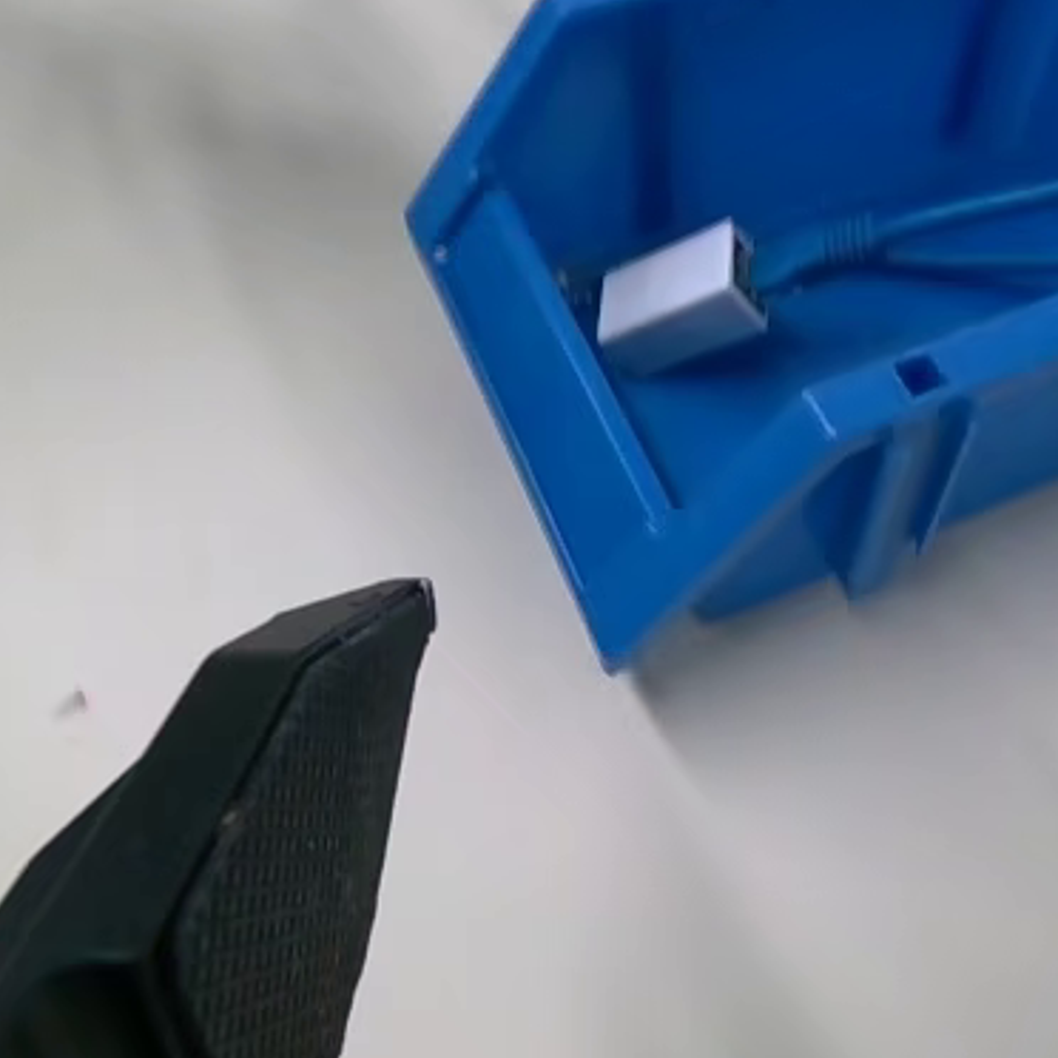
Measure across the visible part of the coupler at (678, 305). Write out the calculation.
Physical size ≈ 2.5 cm
Edge pixels: (656, 252), (700, 357)
Apparent size = √((700 − 656)² + (357 − 252)²) = 114 px
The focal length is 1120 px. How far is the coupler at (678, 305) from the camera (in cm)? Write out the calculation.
Depth = focal length × physical size ÷ apparent size = 1120 × 2.5 ÷ 114 = 24.6 cm
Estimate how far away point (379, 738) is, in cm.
8.8
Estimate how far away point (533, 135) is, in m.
0.23
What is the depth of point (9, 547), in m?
0.24
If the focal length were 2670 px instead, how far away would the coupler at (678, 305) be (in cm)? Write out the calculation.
Depth = focal length × physical size ÷ apparent size = 2670 × 2.5 ÷ 114 = 58.6 cm
